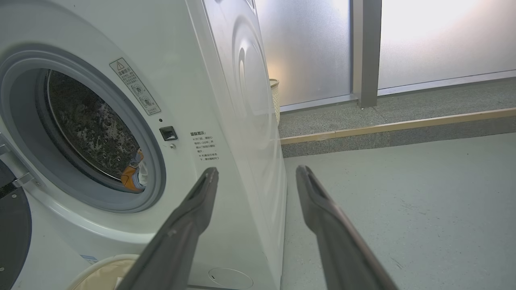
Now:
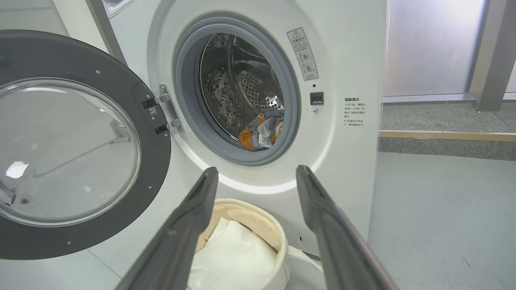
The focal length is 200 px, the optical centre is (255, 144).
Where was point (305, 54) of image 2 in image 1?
[138, 87]
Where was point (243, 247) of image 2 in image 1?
out of view
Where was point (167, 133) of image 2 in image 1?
[15, 194]
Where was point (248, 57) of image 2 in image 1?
hidden
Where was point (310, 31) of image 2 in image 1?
[131, 62]
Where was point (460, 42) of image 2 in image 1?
[338, 51]
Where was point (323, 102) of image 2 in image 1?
[176, 136]
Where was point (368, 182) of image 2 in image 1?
[245, 212]
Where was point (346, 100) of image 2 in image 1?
[192, 134]
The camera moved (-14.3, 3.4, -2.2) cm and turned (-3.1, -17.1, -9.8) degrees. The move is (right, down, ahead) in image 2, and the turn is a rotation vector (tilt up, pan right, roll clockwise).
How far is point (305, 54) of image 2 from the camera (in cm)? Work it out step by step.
Same point in image 1: (138, 87)
Lens distortion: small
Without the rotation = (138, 87) rotated by (3.1, 17.1, 9.8) degrees = (217, 69)
Disparity in x = 217 − 305 = -88 px
Pixels from centre = 217 − 255 = -38 px
Depth = (focal length × move right − pixels from centre × move ahead) / disparity = (200 × (-14.3) − (-38) × (-2.2)) / (-88) = (-2860 − 83.6) / (-88) = -2943.6 / (-88) = 33.4 cm
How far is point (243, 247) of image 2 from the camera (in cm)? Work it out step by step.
Same point in image 1: out of view, so can't triangulate
Estimated depth ≈ 55.2 cm
